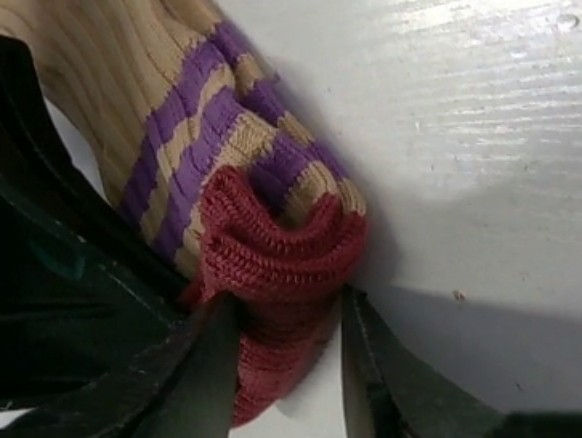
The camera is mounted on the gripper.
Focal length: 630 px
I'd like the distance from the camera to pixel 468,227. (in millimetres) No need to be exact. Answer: 122 mm.
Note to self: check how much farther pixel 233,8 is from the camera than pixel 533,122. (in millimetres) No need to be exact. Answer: 51 mm.
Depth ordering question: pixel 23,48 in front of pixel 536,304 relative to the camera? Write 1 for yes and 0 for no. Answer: 0
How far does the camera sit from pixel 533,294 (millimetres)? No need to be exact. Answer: 115 mm.
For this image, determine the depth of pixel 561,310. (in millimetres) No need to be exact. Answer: 111 mm.
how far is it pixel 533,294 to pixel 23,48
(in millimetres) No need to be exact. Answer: 162 mm.
